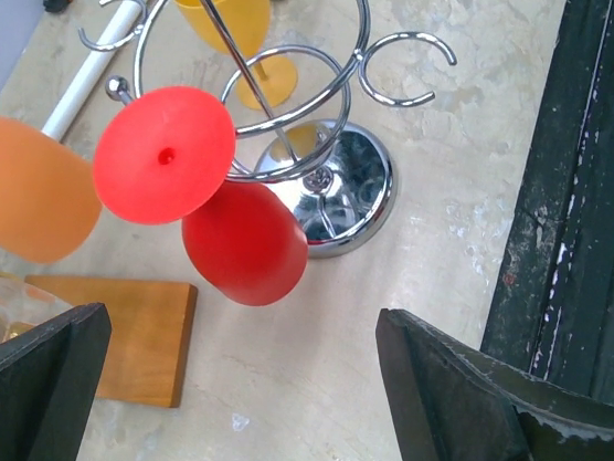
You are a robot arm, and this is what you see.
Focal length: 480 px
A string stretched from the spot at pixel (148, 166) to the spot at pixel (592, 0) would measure 49.4 centimeters.
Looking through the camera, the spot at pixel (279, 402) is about 43.0 centimeters away.
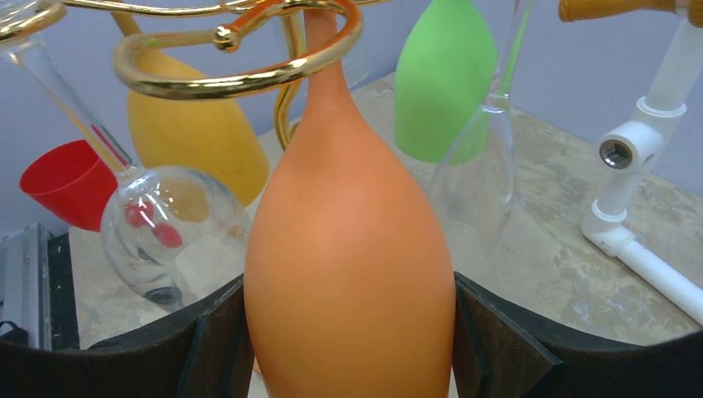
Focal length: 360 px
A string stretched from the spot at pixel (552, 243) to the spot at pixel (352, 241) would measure 40.5 centimeters.
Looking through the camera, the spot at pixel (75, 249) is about 51.9 centimeters away.
